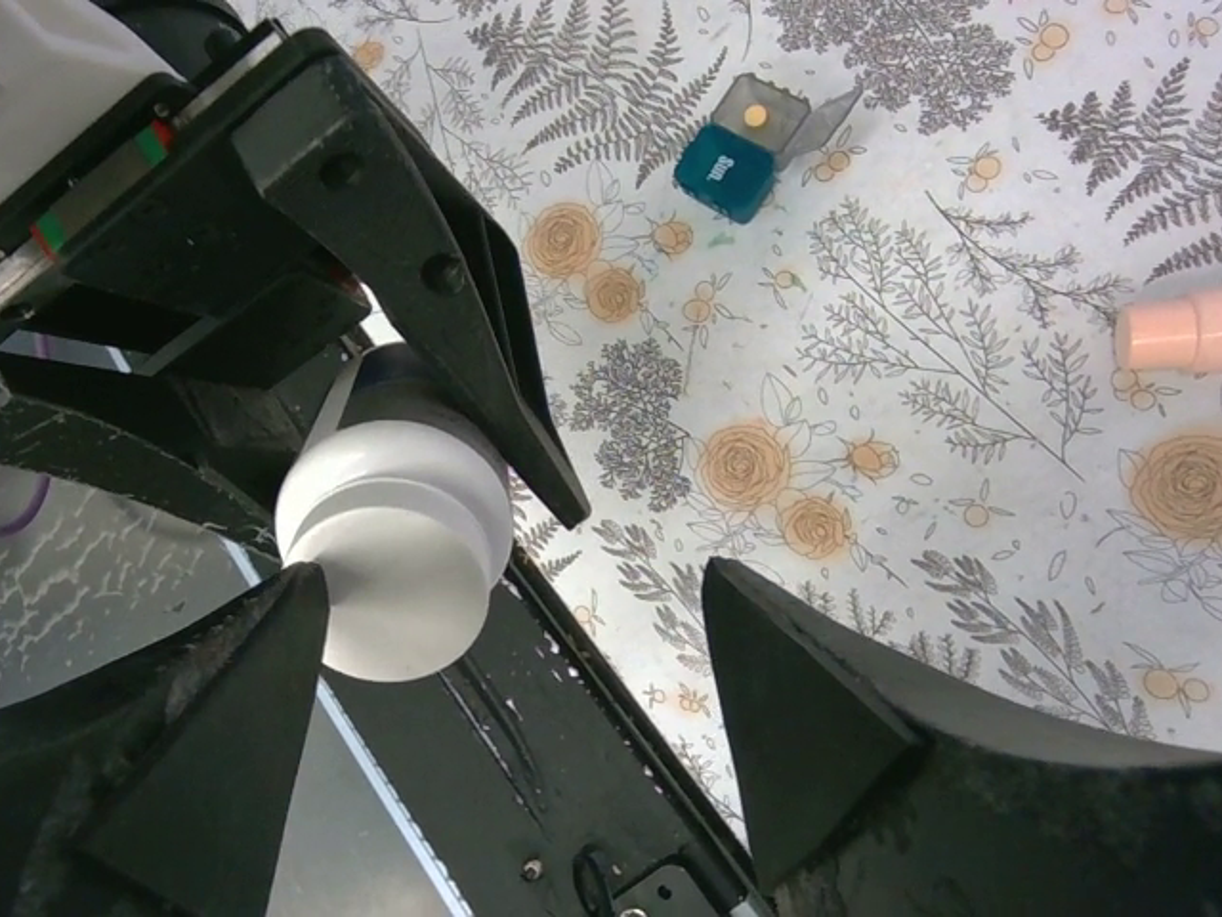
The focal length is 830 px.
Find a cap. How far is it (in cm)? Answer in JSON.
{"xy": [1159, 325], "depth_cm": 30.2}
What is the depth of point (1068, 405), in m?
0.334
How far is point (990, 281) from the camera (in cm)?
34.8
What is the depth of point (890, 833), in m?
0.069
